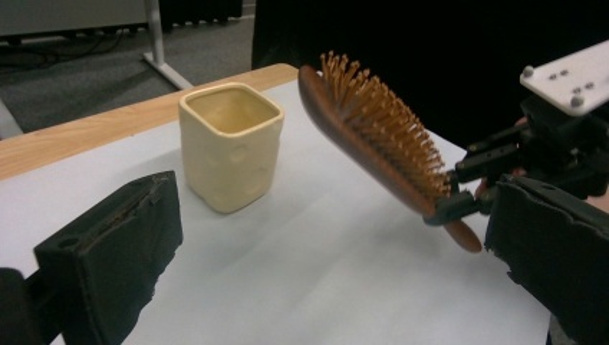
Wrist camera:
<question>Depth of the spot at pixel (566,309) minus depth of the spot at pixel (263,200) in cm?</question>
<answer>Approximately -30.0 centimeters.</answer>
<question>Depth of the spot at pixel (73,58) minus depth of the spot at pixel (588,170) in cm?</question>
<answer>Approximately 145.3 centimeters.</answer>
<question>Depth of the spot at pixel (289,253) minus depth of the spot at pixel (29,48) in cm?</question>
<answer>Approximately -133.8 centimeters.</answer>
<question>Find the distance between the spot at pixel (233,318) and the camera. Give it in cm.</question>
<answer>Approximately 26.4 centimeters.</answer>
